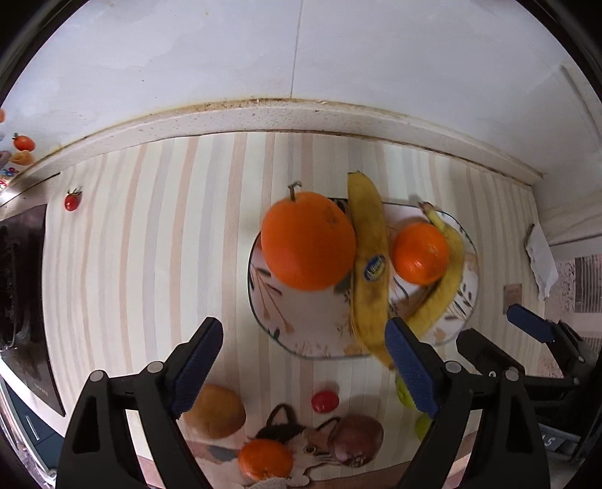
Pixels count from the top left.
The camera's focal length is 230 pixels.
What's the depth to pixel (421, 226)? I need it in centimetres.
20.7
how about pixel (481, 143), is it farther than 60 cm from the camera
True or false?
False.
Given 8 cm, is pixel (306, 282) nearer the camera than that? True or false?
False.
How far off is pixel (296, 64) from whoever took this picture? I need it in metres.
0.165
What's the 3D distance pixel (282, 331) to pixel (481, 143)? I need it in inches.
15.3
